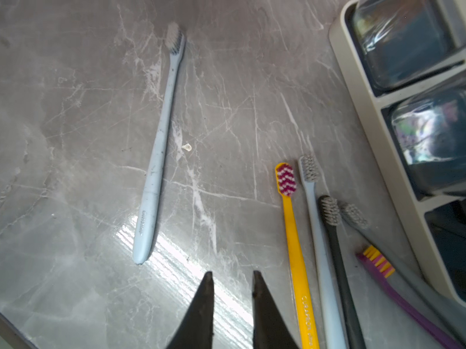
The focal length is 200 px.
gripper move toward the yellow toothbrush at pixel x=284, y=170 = 4 cm right, 2 cm up, 7 cm forward
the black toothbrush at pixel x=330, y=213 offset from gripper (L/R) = 7 cm right
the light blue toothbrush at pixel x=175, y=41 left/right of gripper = left
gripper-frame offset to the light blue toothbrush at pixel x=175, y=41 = 5 cm left, 11 cm up, 14 cm forward
